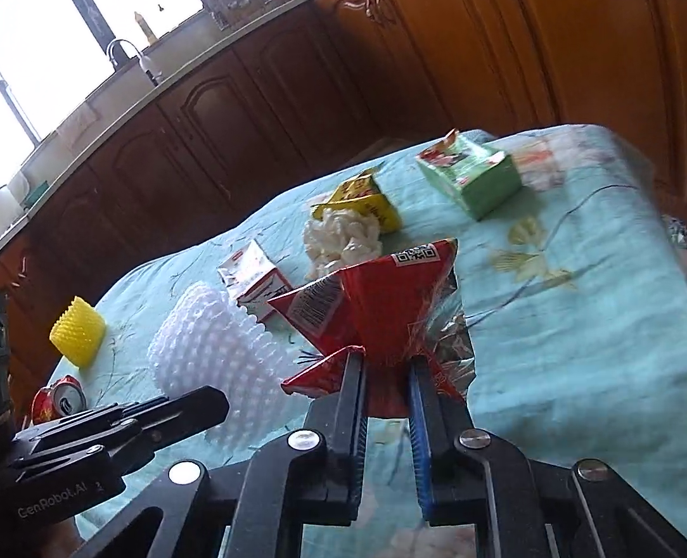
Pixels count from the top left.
**Along the viewing direction, how far away is the point at (153, 192)? A rough figure will do.**
~1340 mm

**Looking at this photo, is the point at (374, 12) farther from the camera than the point at (674, 142)? True or false?**
true

**How far is the point at (87, 254) away from the point at (374, 12)? A rough figure will do.**
~1360 mm

